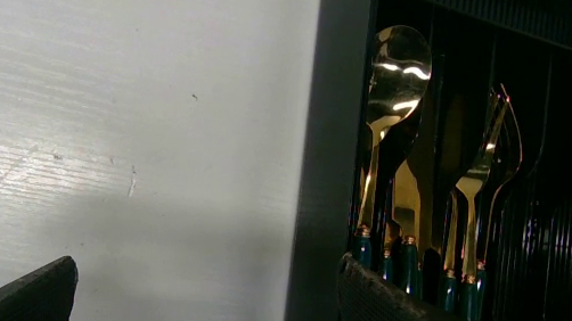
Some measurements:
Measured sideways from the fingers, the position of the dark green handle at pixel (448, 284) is 0.136 metres right.
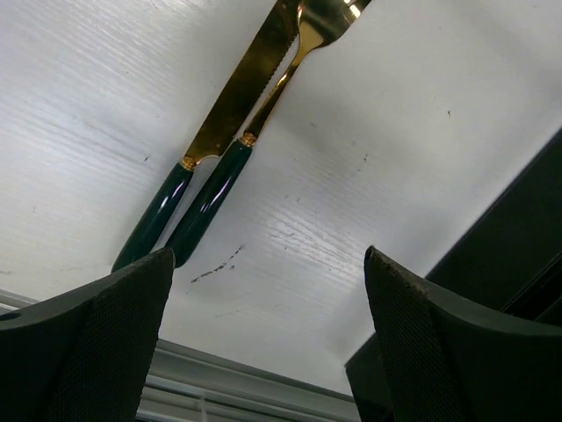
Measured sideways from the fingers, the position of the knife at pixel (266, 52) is 0.001 metres left.
